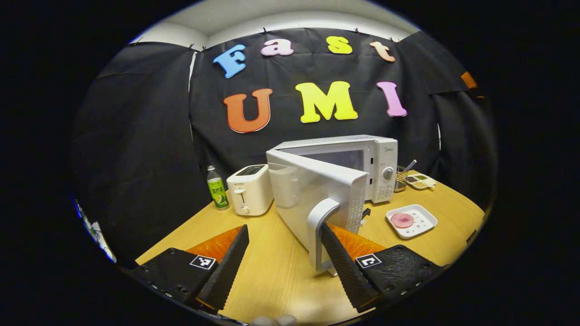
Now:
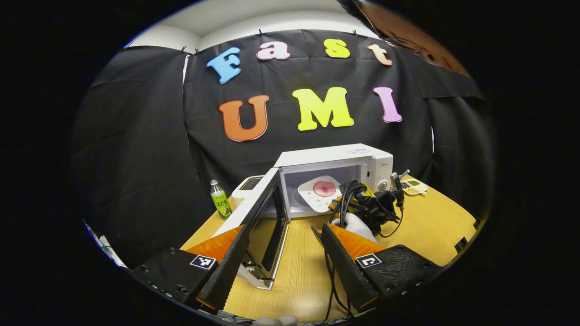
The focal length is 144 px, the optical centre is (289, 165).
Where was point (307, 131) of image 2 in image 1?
[310, 124]
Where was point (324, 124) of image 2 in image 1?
[327, 116]
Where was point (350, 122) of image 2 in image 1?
[354, 115]
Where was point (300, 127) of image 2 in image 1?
[302, 120]
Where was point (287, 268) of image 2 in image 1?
[277, 260]
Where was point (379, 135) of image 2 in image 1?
[384, 129]
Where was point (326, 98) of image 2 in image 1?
[329, 91]
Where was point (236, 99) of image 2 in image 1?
[240, 92]
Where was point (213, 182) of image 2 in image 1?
[210, 167]
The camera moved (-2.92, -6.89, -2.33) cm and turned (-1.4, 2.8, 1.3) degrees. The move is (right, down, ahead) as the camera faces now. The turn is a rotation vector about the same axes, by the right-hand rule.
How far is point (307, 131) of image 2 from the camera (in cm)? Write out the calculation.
In image 1: (310, 124)
Lens distortion: too large to triangulate
Depth ≈ 81.9 cm
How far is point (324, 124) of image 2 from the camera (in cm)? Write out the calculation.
In image 1: (327, 116)
Lens distortion: too large to triangulate
Depth ≈ 80.7 cm
